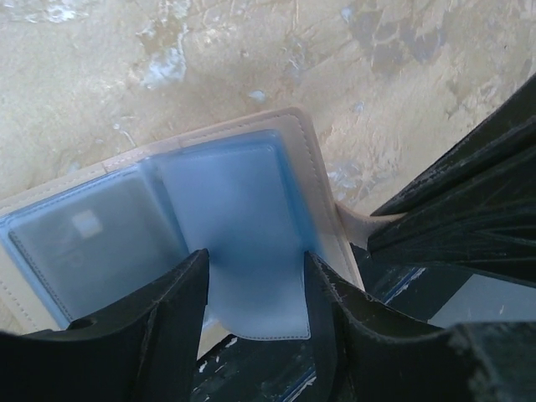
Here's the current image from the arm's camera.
From where this photo was taken, how far away is the small tan bifold card holder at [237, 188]? (in inches) Digits only. Answer: 5.3
